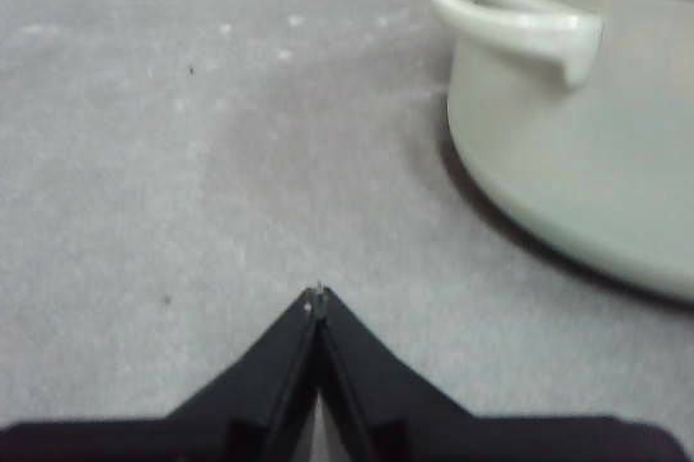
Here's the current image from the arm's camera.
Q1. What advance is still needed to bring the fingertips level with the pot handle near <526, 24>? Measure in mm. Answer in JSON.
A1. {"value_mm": 98}

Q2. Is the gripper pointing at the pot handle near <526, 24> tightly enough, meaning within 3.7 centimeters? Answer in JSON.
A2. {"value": false}

